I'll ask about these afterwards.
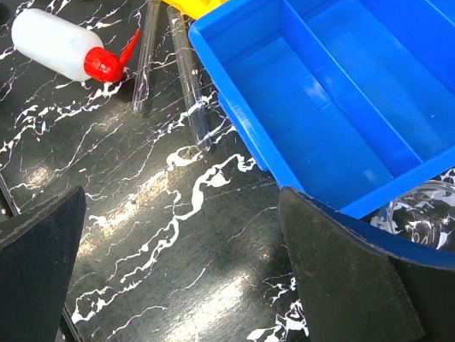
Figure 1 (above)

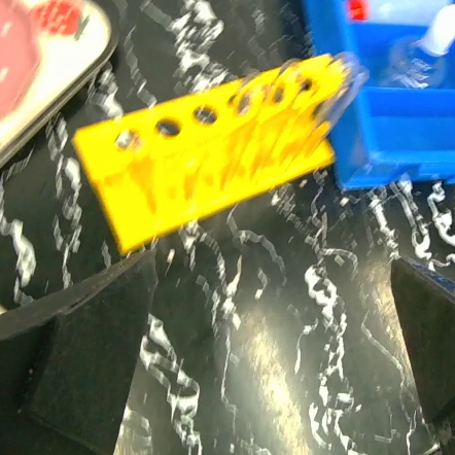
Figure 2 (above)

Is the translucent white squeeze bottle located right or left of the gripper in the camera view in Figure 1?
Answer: Left
